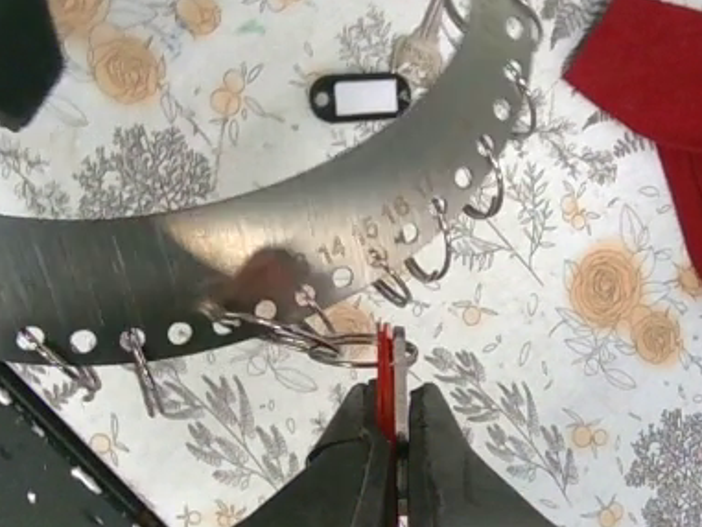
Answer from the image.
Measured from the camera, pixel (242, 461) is 35.6 cm away.
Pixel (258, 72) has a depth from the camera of 36.0 cm.
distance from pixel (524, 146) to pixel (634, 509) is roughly 20.1 cm
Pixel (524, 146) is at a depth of 39.5 cm.
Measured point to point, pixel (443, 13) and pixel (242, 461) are 22.9 cm apart.
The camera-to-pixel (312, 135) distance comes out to 36.6 cm.
